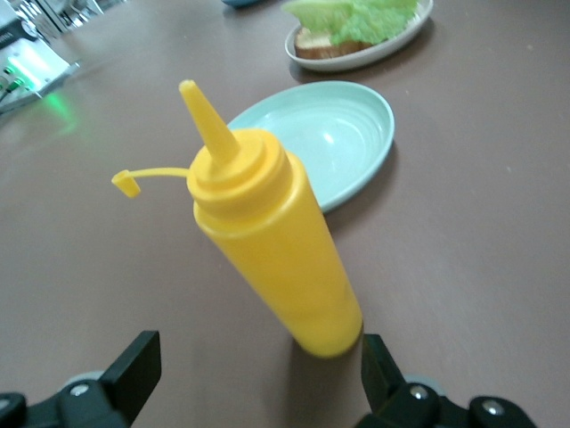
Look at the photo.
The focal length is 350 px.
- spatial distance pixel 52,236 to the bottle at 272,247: 416 mm
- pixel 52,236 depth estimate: 428 mm
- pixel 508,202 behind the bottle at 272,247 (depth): 114 mm
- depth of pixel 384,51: 407 mm
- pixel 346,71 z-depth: 439 mm
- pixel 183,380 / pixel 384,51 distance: 400 mm
